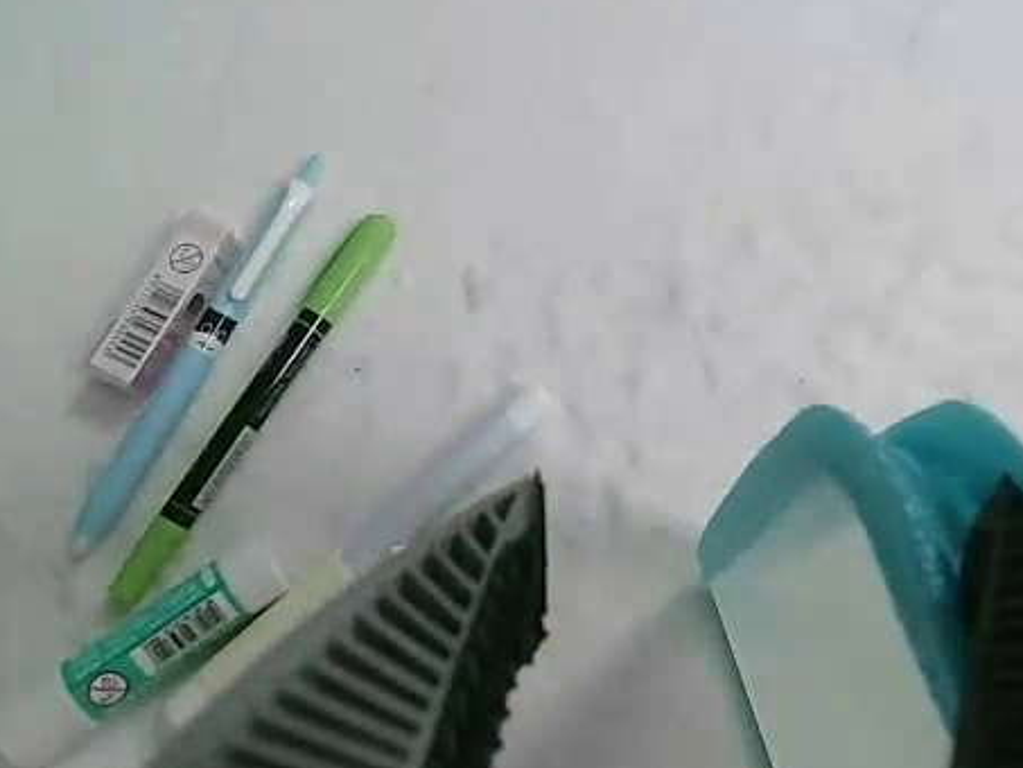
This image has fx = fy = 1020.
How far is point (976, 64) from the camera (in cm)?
36.1
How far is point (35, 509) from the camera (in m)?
0.297
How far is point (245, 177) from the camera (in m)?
0.331
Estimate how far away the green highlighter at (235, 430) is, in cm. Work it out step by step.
Real size ≈ 13.5 cm
Edges: (113, 606), (385, 218)
Size in the image = √((385 - 113)² + (606 - 218)²) = 474 px
Depth = focal length · real size / size in the image = 1020 · 13.5 / 474 = 29.1 cm
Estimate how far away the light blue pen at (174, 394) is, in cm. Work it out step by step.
Real size ≈ 13.6 cm
Edges: (73, 552), (322, 167)
Size in the image = √((322 - 73)² + (552 - 167)²) = 459 px
Depth = focal length · real size / size in the image = 1020 · 13.6 / 459 = 30.2 cm
